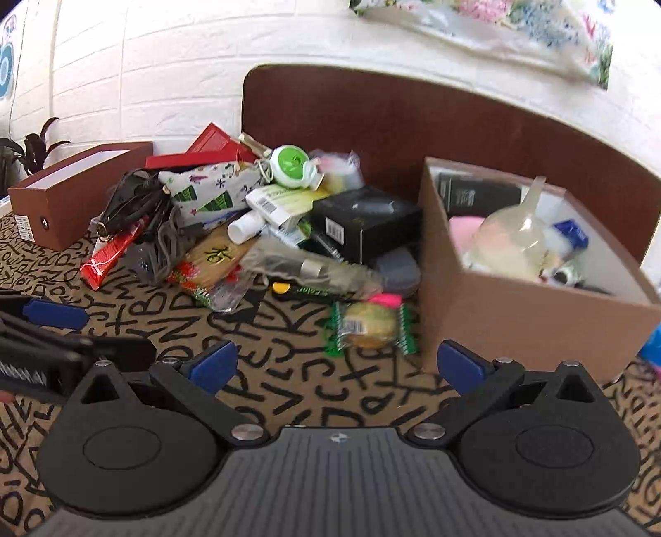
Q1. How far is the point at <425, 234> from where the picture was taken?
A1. In this image, the depth of the point at <425, 234> is roughly 34.6 cm.

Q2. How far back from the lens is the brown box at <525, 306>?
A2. The brown box at <525, 306> is at a depth of 20.3 cm.

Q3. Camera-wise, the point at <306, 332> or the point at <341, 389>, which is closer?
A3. Of the point at <341, 389> and the point at <306, 332>, the one nearer the lens is the point at <341, 389>.

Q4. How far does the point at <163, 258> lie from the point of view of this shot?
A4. The point at <163, 258> lies at roughly 28.2 cm from the camera.

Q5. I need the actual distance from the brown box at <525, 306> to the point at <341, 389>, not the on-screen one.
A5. The distance separating the brown box at <525, 306> and the point at <341, 389> is roughly 16.1 cm.

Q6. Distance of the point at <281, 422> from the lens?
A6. From where the picture was taken, the point at <281, 422> is about 20.8 cm away.

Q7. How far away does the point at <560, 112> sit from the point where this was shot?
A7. By my estimate, the point at <560, 112> is 38.2 cm from the camera.

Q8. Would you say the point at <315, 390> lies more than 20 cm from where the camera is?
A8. Yes

